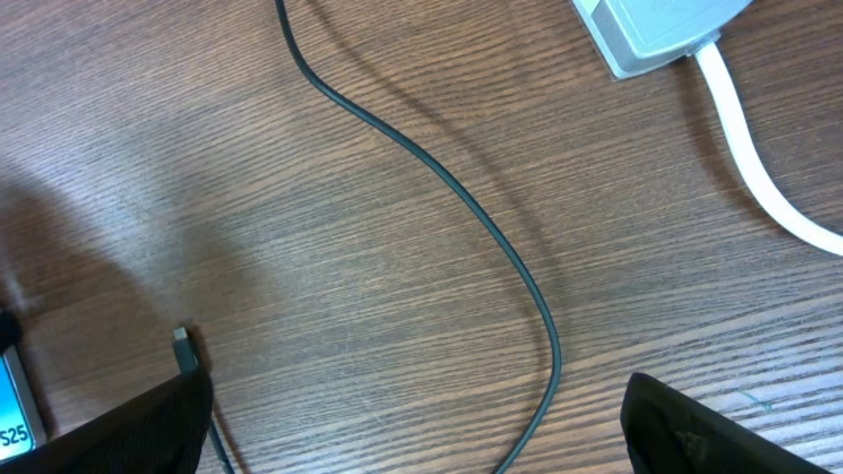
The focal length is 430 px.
end effector approach offset of the charger at (648, 32): 0.11 m
Aim at the charger at (648, 32) image vertical direction: up
sideways alignment to the charger at (648, 32): 0.09 m to the right
